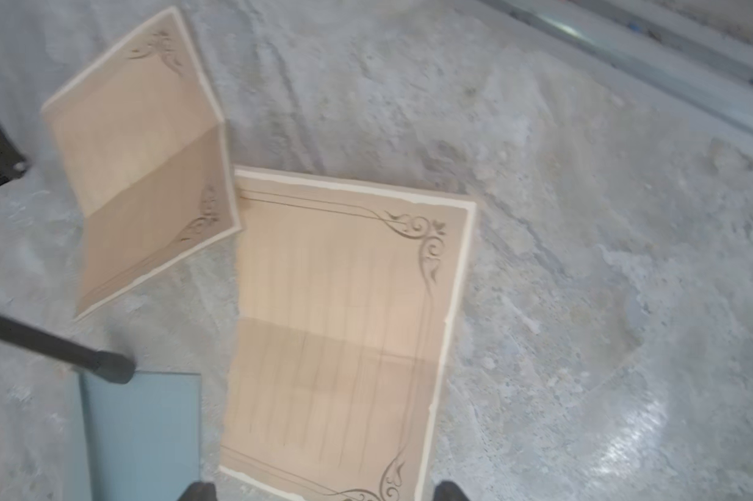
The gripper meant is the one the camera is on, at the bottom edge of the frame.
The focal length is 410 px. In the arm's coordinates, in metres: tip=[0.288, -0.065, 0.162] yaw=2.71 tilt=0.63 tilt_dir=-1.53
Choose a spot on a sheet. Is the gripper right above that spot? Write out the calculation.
Sheet: pixel (351, 254)
Spot straight below the gripper: (405, 383)
Error right in the picture ≈ -0.031 m
Error up in the picture ≈ 0.069 m
Picture right, in the arm's axes = (cos(yaw), sin(yaw)) = (cos(2.71), sin(2.71)) = (-0.908, 0.418)
Picture up, in the arm's axes = (-sin(yaw), cos(yaw)) = (-0.418, -0.908)
Move = error right · picture right + error up · picture up = -0.031 · (-0.908, 0.418) + 0.069 · (-0.418, -0.908) = (-0.001, -0.076) m
Target = tip + move = (0.288, -0.065) + (-0.001, -0.076) = (0.287, -0.141) m
Length of the move = √((-0.001)² + (-0.076)²) = 0.076 m
Lined up (within 0.02 m)? 0.076 ≥ 0.02, so no
